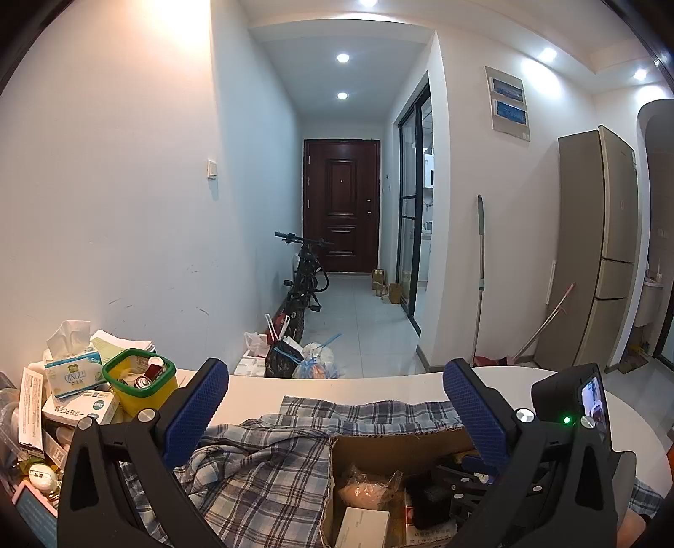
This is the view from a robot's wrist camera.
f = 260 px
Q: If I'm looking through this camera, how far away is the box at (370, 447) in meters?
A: 0.2 meters
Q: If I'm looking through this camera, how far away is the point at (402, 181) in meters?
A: 2.8 meters
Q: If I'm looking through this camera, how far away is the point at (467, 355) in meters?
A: 1.6 meters
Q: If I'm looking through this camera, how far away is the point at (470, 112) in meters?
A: 1.2 meters
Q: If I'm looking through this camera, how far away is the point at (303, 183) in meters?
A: 3.8 meters
